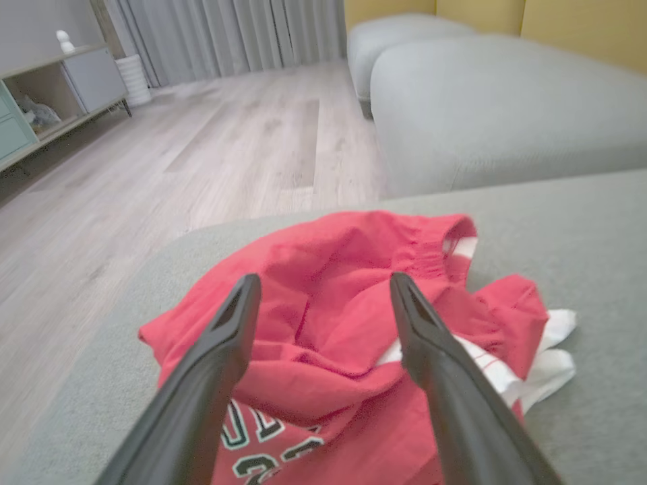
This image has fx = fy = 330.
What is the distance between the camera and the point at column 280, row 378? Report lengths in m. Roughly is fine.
0.12 m.
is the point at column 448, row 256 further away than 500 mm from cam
No.
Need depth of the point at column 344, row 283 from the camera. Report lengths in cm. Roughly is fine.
19 cm.
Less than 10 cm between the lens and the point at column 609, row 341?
No.
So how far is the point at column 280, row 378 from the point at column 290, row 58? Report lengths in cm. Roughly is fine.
360 cm.
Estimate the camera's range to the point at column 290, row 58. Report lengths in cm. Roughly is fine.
322 cm.
